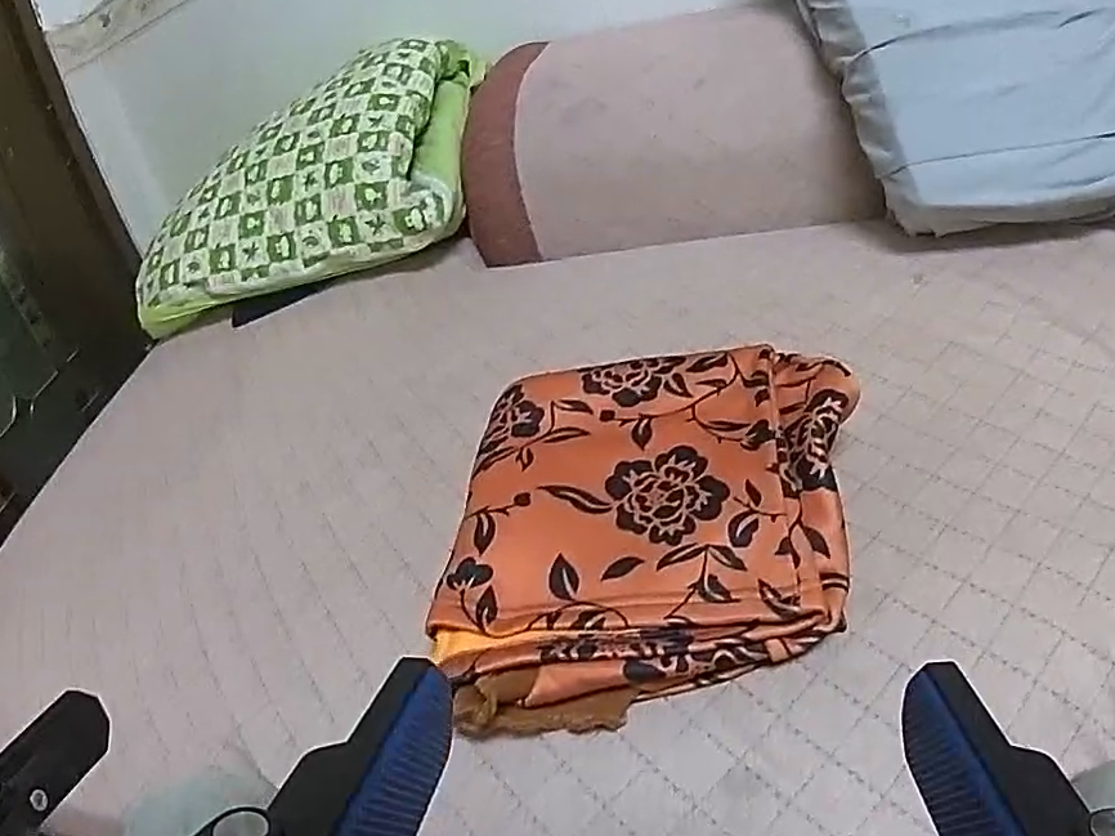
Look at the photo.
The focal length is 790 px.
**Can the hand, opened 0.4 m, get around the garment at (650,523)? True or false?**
true

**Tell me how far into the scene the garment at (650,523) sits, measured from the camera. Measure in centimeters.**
approx. 45.7 cm

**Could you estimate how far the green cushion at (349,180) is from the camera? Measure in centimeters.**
approx. 84.8 cm

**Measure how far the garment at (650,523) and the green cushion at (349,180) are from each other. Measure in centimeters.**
approx. 64.8 cm

